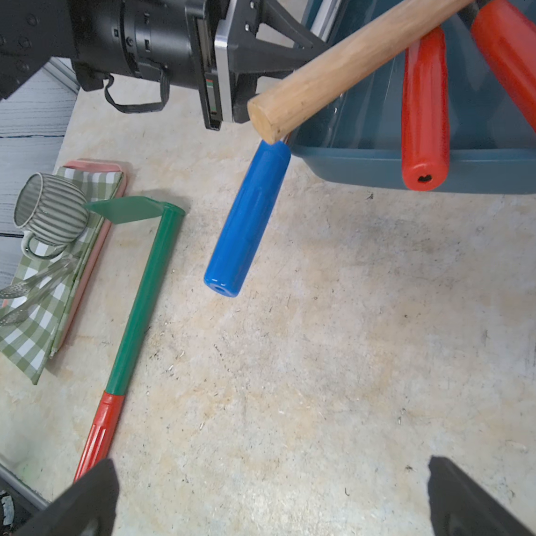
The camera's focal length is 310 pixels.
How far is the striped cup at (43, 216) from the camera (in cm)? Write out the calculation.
Physical span ≈ 11.2 cm
Opposite edges: (14, 211), (86, 225)
Span in pixels = sqrt((86 - 14)^2 + (225 - 211)^2) = 73 px
Distance = focal length * physical span / span in pixels = 310 * 11.2 / 73 = 47.6 cm
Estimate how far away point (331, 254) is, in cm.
30.1
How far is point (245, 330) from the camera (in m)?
0.328
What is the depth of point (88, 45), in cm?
23.5
